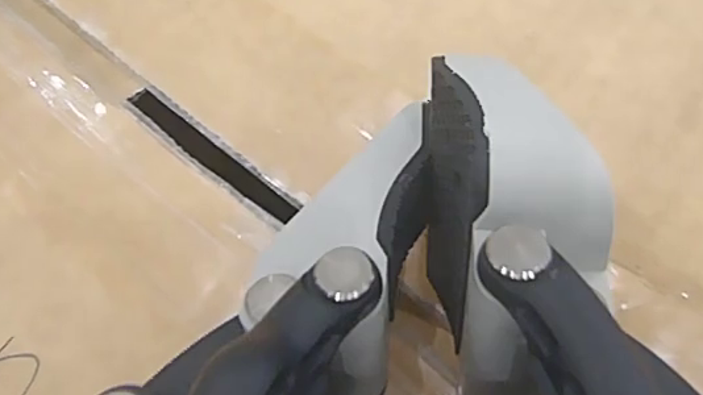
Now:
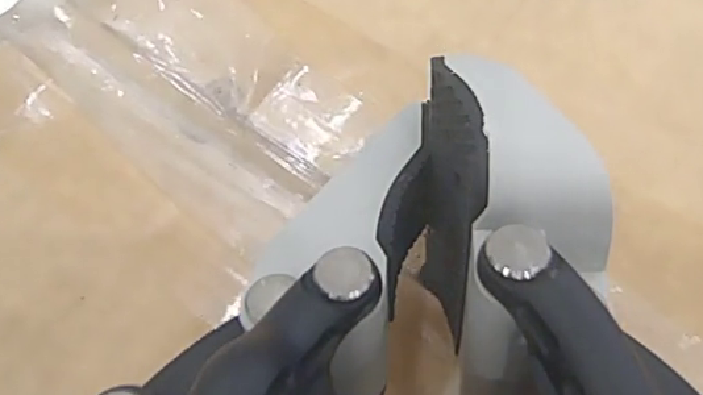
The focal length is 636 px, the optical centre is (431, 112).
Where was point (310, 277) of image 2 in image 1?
on the gripper
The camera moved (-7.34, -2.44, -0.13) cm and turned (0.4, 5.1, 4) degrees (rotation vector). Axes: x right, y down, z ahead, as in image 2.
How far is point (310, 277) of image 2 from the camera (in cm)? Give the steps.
Same point in image 1: it moves with the camera, so can't triangulate
Depth ≈ 8.6 cm
